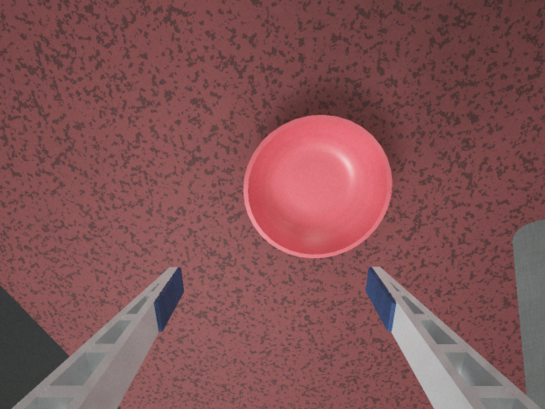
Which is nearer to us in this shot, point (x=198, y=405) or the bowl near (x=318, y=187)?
the bowl near (x=318, y=187)
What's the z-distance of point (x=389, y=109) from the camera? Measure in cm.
Estimated at 17.3 cm.
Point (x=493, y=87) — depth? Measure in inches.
Its depth is about 6.6 in.
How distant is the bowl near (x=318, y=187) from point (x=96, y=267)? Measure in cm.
Roughly 20.1 cm.
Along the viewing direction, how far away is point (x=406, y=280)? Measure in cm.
21.4 cm, roughly.
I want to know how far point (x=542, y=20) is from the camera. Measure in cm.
Depth: 15.5 cm.
